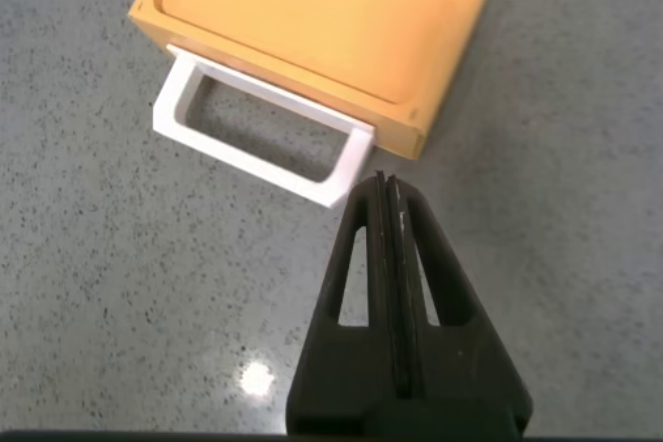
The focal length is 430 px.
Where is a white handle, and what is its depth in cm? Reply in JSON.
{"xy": [192, 67], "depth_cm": 28.8}
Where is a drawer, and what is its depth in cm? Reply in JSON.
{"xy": [347, 38], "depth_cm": 24.6}
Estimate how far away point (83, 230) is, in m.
0.326
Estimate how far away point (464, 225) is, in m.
0.302
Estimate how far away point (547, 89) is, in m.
0.308
